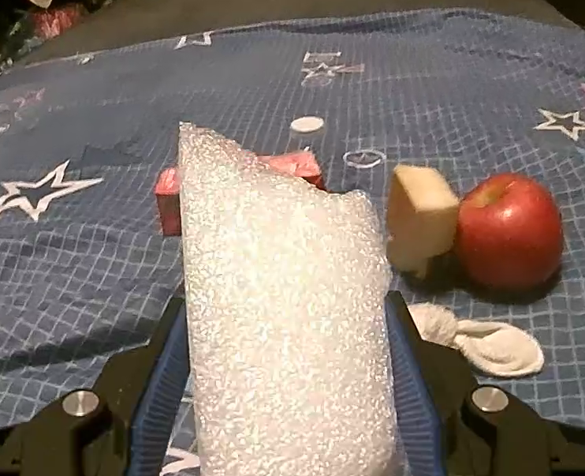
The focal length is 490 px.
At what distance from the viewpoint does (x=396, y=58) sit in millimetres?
685

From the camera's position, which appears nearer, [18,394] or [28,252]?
[18,394]

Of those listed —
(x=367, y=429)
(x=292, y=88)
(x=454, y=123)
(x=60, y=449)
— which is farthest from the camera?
(x=292, y=88)

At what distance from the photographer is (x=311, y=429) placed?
9.8 centimetres

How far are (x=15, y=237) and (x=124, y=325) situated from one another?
0.608 ft

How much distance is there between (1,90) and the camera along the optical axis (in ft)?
2.86

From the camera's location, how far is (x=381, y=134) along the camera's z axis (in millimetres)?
490

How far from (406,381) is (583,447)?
0.04m

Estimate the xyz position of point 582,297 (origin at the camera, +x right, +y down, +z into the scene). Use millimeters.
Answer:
(185, 42, 269)

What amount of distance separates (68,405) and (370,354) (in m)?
0.07

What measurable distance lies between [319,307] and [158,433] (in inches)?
1.92

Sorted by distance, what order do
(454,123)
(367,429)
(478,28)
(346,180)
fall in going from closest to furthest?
1. (367,429)
2. (346,180)
3. (454,123)
4. (478,28)

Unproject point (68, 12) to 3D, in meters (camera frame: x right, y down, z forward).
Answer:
(-0.806, -0.789, 1.461)

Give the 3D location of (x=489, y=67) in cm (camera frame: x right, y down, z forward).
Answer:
(27.5, -23.1, 60.4)

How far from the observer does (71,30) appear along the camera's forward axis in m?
1.35

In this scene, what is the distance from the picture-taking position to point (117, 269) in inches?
13.97

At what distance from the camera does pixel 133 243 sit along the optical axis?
37.0 cm

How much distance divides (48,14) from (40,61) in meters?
0.50

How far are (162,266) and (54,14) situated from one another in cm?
153.4

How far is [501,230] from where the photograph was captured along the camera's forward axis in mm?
270

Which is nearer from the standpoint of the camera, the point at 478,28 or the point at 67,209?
the point at 67,209

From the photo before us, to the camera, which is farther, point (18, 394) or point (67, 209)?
point (67, 209)

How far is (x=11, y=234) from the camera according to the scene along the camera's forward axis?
400 millimetres
